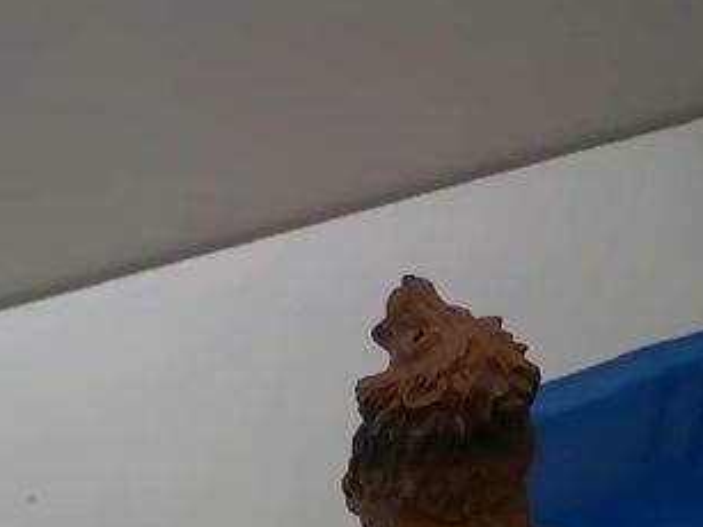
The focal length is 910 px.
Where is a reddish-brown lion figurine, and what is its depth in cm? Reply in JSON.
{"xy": [440, 441], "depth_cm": 15.3}
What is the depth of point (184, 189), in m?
0.484
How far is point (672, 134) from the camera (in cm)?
58.5
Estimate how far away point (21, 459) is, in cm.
38.3
